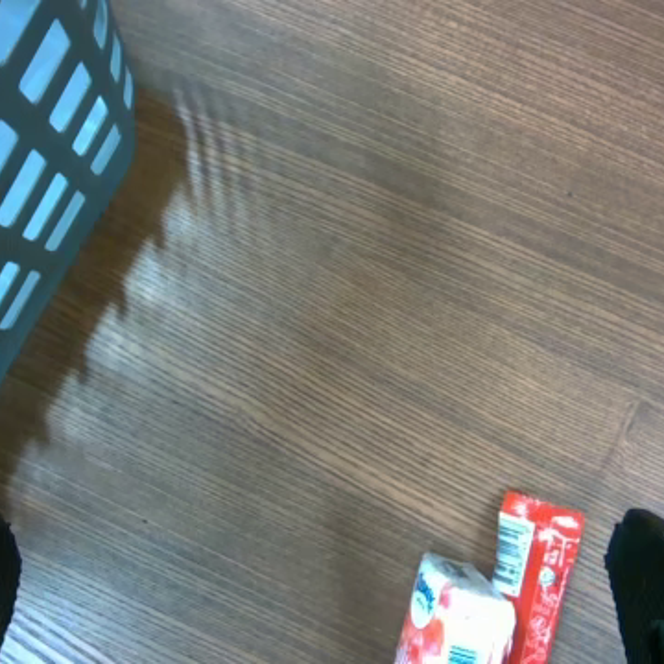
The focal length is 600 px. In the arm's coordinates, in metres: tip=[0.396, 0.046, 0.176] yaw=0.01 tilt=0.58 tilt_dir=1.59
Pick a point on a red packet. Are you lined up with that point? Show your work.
Red packet: at (539, 524)
Spot straight below the gripper: (318, 456)
Error right in the picture ≈ 0.102 m
Error up in the picture ≈ -0.031 m
Picture right, in the arm's axes = (cos(yaw), sin(yaw)) = (cos(0.01), sin(0.01)) = (1.000, 0.010)
Picture up, in the arm's axes = (-sin(yaw), cos(yaw)) = (-0.010, 1.000)
Move = error right × picture right + error up × picture up = 0.102 × (1.000, 0.010) + (-0.031) × (-0.010, 1.000) = (0.102, -0.030) m
Target = tip + move = (0.396, 0.046) + (0.102, -0.030) = (0.498, 0.016) m
Length of the move = √(0.102² + (-0.030)²) = 0.106 m
Lined up (within 0.02 m)? 0.106 ≥ 0.02, so no
